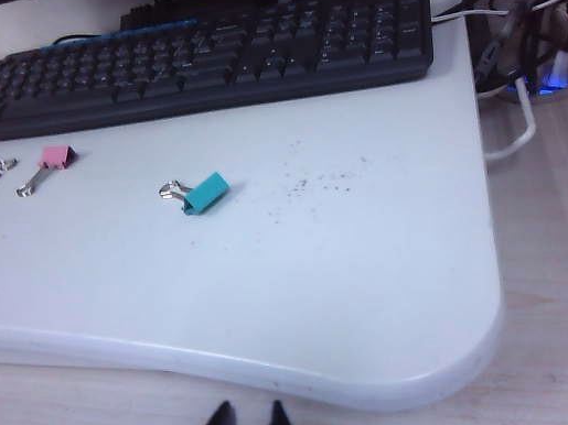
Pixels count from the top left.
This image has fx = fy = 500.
Euclidean the point at (x=286, y=265)–the teal clip located at (x=199, y=194)	0.076 m.
distance from the point at (x=457, y=228) to the point at (x=126, y=24)	0.450 m.
front-most of the point at (x=457, y=228), the teal clip located at (x=199, y=194)	The point at (x=457, y=228).
